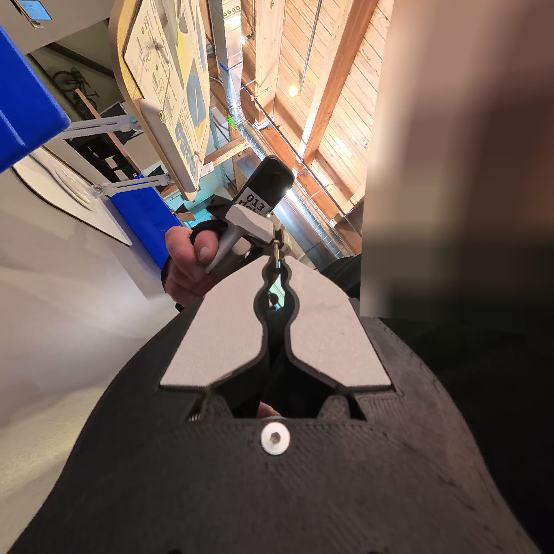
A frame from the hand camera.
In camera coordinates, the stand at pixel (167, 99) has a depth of 35.6 cm.
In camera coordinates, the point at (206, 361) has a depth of 6.9 cm.
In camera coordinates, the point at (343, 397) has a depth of 6.0 cm.
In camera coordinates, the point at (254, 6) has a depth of 337.7 cm.
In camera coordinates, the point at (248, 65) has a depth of 415.5 cm.
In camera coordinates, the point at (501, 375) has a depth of 19.9 cm.
